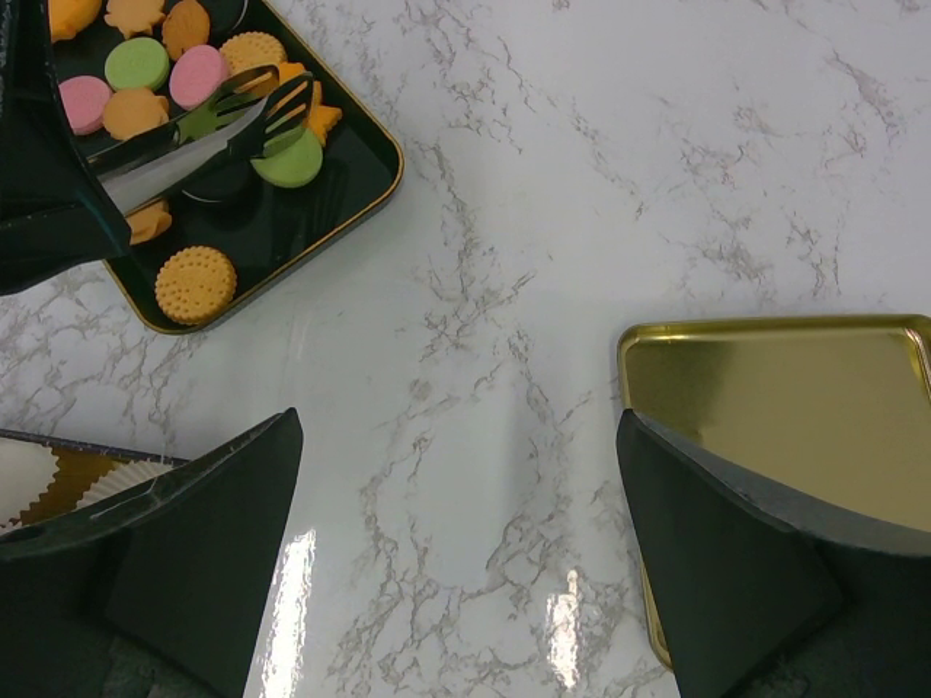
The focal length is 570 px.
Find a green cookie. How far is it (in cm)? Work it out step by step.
Pixel: (137, 64)
Endpoints: (105, 62), (169, 65)
Apparent size = sqrt((169 - 105)^2 + (65 - 62)^2) = 64 px
Actual size ≈ 4.6 cm
Distance from the camera = focal length * actual size / apparent size = 570 * 4.6 / 64 = 41.0 cm
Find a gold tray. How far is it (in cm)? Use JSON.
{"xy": [809, 400], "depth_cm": 30.6}
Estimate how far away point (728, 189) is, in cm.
35.1
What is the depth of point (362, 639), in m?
0.285
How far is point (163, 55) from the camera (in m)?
0.388
